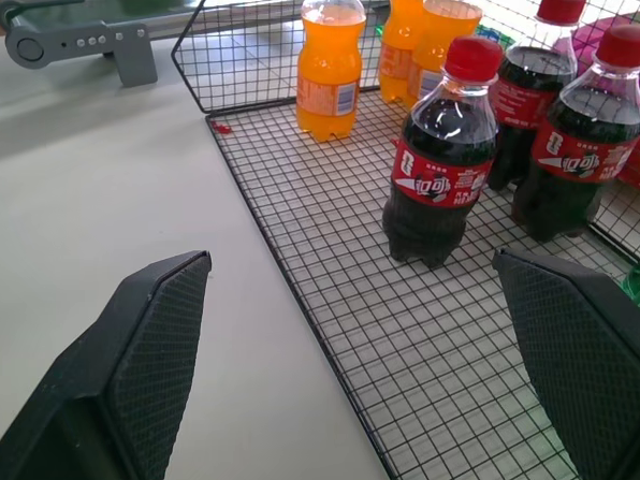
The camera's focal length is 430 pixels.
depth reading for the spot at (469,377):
25.9 cm
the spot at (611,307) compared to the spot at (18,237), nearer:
the spot at (611,307)
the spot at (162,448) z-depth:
7.1 cm
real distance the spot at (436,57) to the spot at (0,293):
41.1 cm
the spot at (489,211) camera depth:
37.0 cm
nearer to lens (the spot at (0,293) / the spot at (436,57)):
the spot at (0,293)
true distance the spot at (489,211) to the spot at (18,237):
38.1 cm
